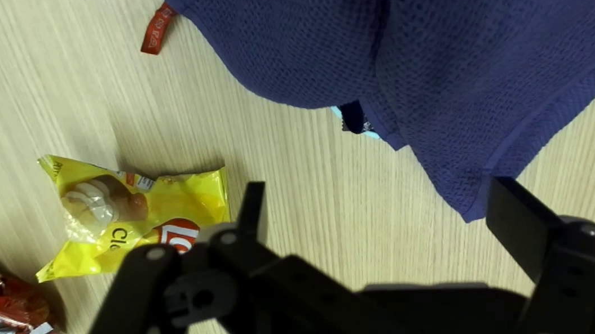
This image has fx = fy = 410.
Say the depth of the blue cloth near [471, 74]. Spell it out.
Nineteen centimetres.
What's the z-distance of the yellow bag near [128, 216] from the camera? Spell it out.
Thirty-one centimetres.
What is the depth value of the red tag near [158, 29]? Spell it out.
Twenty-nine centimetres.
